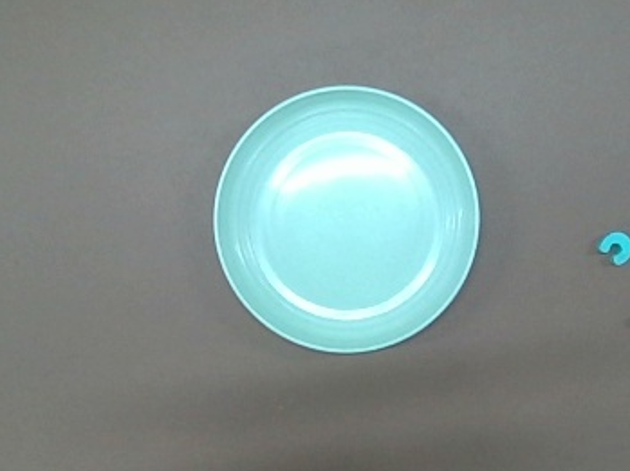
Does the green plate located at <345, 195> measure less than 0.29 m from side to side? (Y/N)
Y
